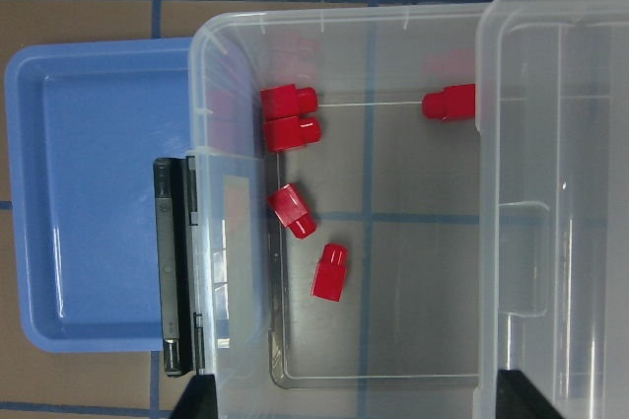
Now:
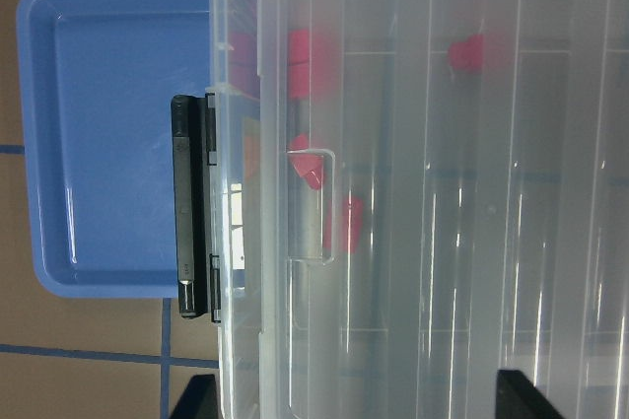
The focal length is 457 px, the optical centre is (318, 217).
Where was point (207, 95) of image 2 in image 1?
[188, 157]
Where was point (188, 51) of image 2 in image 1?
[173, 107]
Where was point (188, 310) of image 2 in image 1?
[174, 368]
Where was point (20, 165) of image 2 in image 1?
[7, 220]
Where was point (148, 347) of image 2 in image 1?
[137, 400]
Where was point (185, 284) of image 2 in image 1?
[170, 343]
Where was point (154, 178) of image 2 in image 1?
[141, 231]
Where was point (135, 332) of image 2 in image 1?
[124, 386]
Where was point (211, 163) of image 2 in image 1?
[193, 223]
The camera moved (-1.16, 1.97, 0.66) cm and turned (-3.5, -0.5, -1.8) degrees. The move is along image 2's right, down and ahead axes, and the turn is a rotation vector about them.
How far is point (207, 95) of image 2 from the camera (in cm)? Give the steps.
Same point in image 1: (188, 157)
Lens distortion: small
Corrected for the turn = (188, 157) rotated by (3.5, 0.5, 1.8) degrees = (193, 124)
Disparity in y = 124 − 95 = 29 px
Pixels from centre = 124 − 217 = -93 px
Depth = (focal length × move down − pixels from centre × move ahead) / disparity = (457 × 1.97 − (-93) × 0.66) / 29 = (900.29 − (-61.38)) / 29 = 961.67 / 29 = 33.2 cm
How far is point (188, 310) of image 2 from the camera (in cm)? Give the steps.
Same point in image 1: (174, 368)
Lens distortion: small
Corrected for the turn = (174, 368) rotated by (3.5, 0.5, 1.8) degrees = (177, 333)
Disparity in y = 333 − 310 = 23 px
Pixels from centre = 333 − 217 = 116 px
Depth = (focal length × move down − pixels from centre × move ahead) / disparity = (457 × 1.97 − 116 × 0.66) / 23 = (900.29 − 76.56) / 23 = 823.73 / 23 = 35.8 cm
